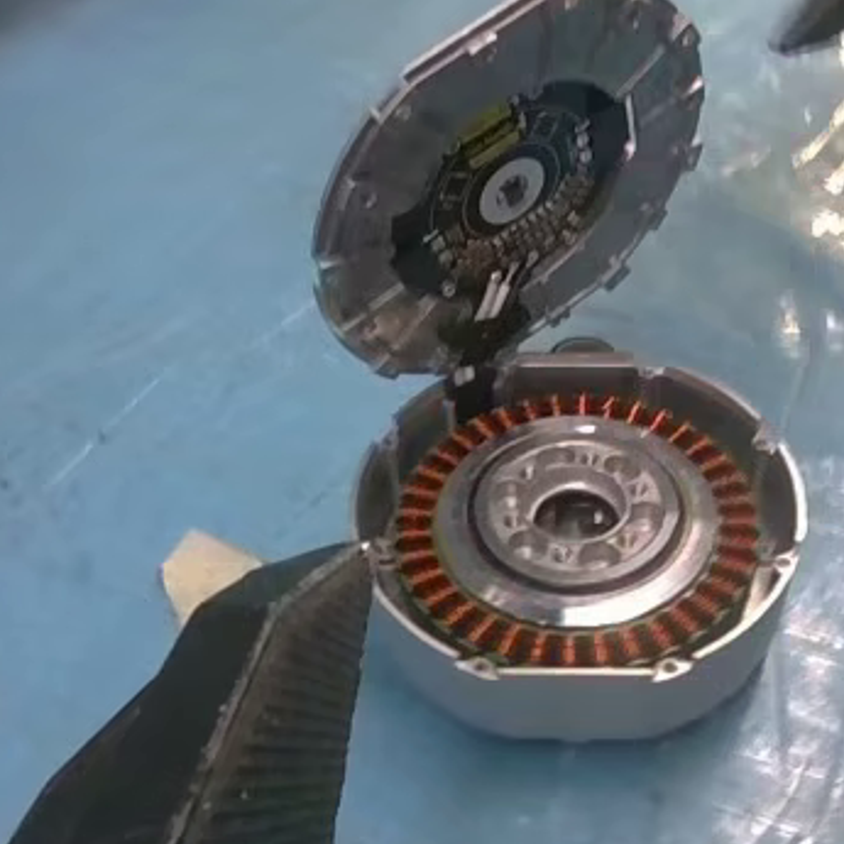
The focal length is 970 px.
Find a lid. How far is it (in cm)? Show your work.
Position in the image: (497, 189)
Edge pixels: (318, 297), (698, 55)
Span in the image = sqrt((698 - 318)**2 + (297 - 55)**2) = 451 px
Real span ~ 8.9 cm
Distance = focal length * real span / span in the image = 970 * 8.9 / 451 = 19.1 cm
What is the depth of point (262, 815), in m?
0.073
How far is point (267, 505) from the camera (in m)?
0.243
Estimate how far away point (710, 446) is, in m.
0.214
